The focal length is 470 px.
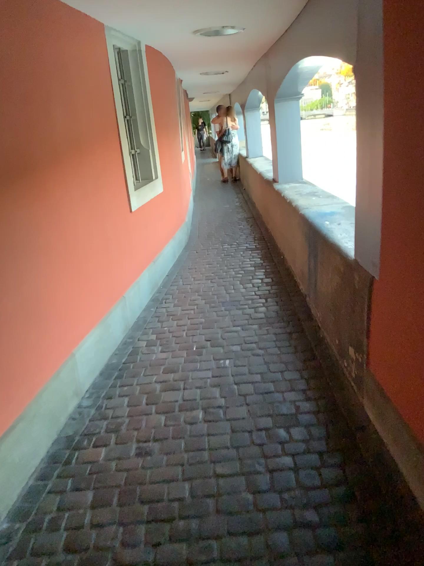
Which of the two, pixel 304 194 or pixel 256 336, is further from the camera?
pixel 304 194

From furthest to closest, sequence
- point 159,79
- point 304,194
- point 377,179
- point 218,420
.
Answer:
point 159,79, point 304,194, point 218,420, point 377,179

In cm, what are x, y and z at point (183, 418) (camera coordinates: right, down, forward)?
(-13, 67, 224)

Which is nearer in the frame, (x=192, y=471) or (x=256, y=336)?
(x=192, y=471)

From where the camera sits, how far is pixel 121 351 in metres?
2.99

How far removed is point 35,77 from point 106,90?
3.12 ft

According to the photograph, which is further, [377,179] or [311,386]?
[311,386]

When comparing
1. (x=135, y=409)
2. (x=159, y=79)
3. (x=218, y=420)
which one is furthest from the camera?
(x=159, y=79)

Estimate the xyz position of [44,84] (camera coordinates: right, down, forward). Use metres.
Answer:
(-0.80, -0.93, 2.26)

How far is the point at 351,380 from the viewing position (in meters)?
2.32

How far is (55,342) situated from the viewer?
224 centimetres

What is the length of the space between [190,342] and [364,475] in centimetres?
147

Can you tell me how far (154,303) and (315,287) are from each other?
52.5 inches

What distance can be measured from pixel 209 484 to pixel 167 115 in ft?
12.7

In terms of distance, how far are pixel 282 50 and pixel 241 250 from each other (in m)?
1.92

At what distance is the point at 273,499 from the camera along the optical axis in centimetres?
170

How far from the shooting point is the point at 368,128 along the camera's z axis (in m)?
1.85

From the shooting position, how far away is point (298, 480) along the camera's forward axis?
1.78 m

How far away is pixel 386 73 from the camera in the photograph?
1522 millimetres

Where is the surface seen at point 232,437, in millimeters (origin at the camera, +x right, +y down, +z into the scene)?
(92, 706, 2061)

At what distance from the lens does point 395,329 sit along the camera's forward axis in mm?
1758

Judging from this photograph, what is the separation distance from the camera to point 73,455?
2.07 m

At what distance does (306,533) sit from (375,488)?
0.33 metres
